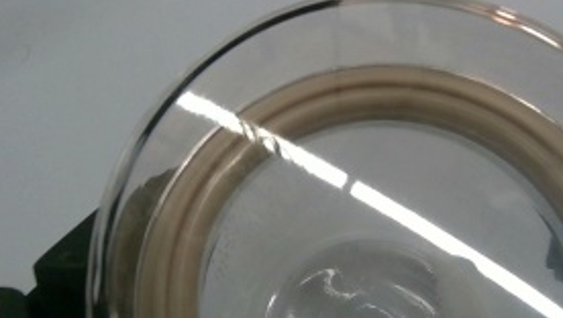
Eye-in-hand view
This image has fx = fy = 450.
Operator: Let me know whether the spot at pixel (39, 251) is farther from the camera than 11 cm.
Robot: Yes
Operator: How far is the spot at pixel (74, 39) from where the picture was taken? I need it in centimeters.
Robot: Roughly 26.3 cm from the viewpoint.
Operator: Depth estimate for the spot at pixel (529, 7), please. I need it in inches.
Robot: About 9.2 in.
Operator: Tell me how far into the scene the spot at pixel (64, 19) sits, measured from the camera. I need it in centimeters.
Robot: Approximately 27.4 cm.
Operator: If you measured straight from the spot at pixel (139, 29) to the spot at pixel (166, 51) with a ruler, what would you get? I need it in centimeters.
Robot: Roughly 2.7 cm.
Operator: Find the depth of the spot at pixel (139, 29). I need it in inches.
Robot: About 10.3 in from the camera.
